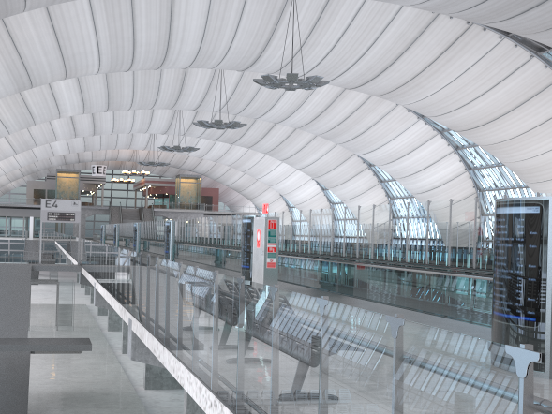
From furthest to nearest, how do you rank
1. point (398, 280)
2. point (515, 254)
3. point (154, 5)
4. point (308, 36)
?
1. point (308, 36)
2. point (154, 5)
3. point (398, 280)
4. point (515, 254)

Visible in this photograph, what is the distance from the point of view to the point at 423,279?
45.8 ft

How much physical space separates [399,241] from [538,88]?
35514mm

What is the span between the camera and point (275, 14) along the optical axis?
45.9 m

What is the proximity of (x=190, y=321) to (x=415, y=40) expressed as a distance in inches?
1664

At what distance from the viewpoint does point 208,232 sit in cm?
3960

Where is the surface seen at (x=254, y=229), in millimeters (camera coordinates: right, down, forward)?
(-520, 531, 19892)

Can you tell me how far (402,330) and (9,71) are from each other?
45007 millimetres

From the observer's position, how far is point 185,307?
8.74 metres

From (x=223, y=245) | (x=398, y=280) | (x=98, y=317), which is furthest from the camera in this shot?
(x=98, y=317)

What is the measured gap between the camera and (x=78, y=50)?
45.7 metres

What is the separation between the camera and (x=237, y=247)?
3246 centimetres

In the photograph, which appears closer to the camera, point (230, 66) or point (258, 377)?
point (258, 377)

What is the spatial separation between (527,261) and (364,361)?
5419 mm

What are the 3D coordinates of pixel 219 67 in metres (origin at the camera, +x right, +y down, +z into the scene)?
(-3.60, -8.85, 53.15)

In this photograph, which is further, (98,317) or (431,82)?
(98,317)

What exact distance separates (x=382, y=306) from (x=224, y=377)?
348 inches

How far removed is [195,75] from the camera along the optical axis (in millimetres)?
63728

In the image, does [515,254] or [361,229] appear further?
[361,229]

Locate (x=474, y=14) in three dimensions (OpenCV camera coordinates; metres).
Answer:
(8.90, -8.63, 37.97)

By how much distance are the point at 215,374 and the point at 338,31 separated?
4231 centimetres

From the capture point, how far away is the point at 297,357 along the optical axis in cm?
490

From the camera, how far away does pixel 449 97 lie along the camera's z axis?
2091 inches
